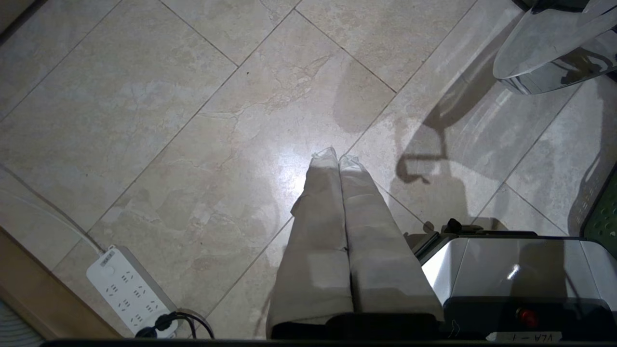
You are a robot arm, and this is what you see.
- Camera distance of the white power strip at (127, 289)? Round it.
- 70 centimeters
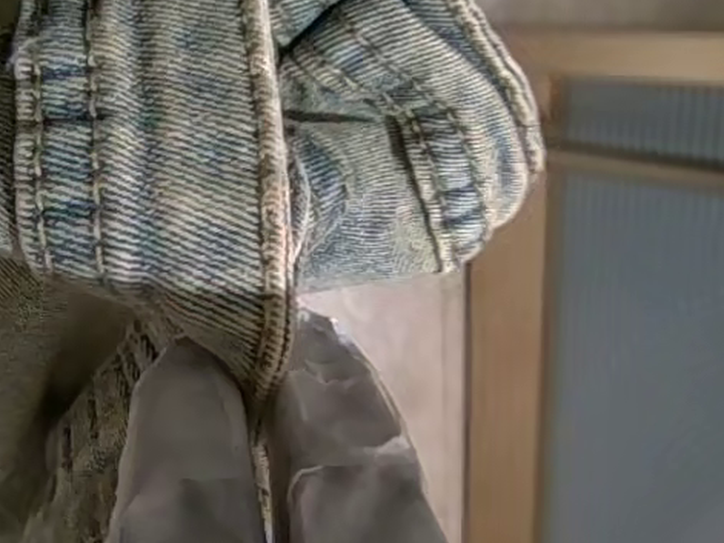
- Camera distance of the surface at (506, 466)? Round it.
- 120 centimeters
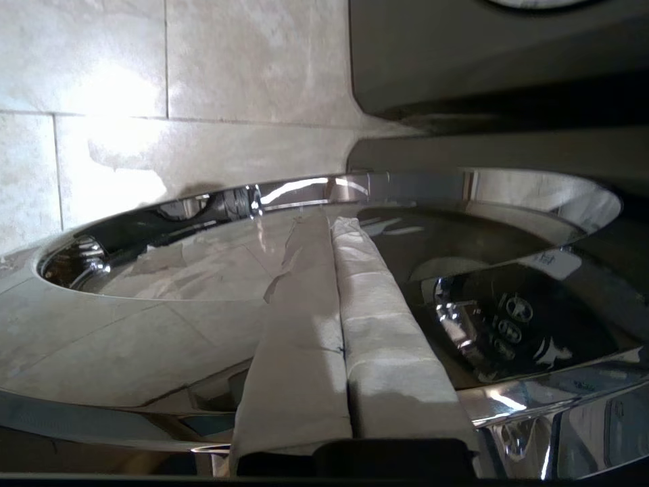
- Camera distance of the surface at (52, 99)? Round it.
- 76 centimeters
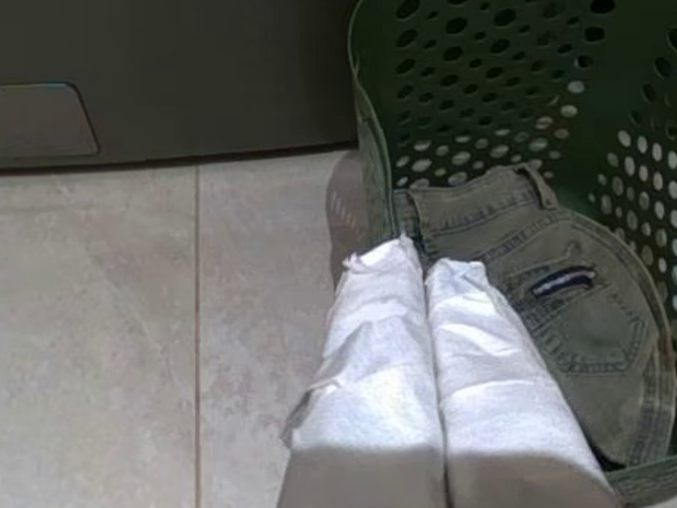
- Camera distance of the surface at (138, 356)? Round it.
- 87 centimeters
